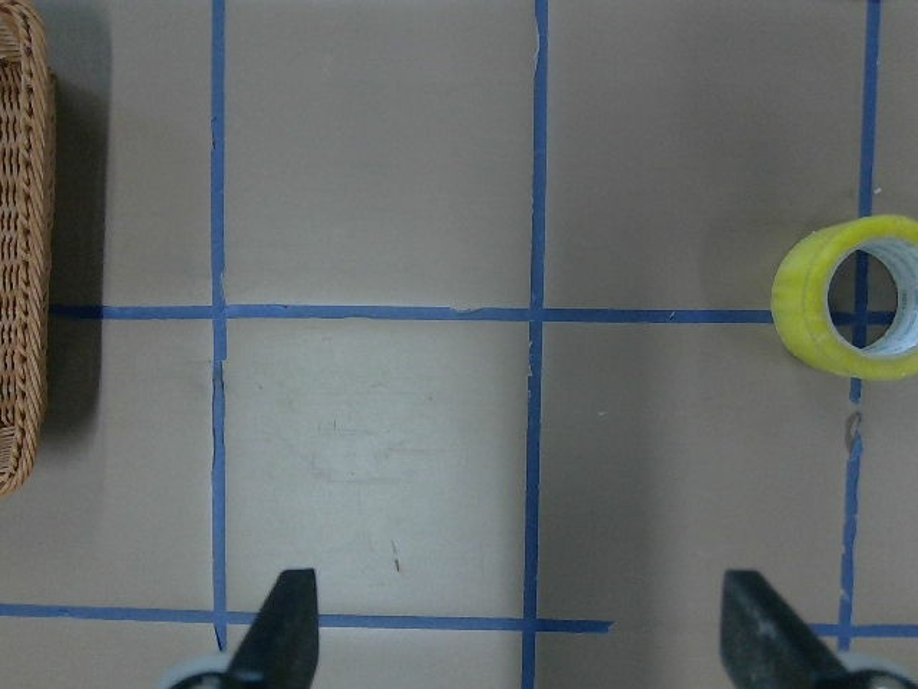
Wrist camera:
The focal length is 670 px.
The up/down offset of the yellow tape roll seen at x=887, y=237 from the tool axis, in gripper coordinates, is 9.8 cm up.
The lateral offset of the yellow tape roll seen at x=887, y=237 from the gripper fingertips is 27.2 cm to the right.
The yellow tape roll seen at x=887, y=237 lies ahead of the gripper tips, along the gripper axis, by 30.3 cm.
